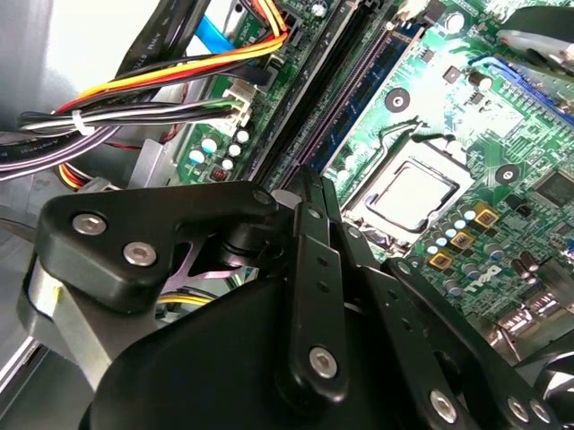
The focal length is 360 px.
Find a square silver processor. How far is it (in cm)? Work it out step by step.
Pixel: (423, 176)
Opposite edges: (377, 228), (454, 140)
Apparent size = √((454 - 377)² + (228 - 140)²) = 117 px
Physical size ≈ 6.2 cm
Depth = focal length × physical size / apparent size = 360 × 6.2 / 117 = 19.1 cm
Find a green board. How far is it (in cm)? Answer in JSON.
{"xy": [503, 130], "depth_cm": 17.6}
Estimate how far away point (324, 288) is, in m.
0.085
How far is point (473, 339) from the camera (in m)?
0.096
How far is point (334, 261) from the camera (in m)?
0.098
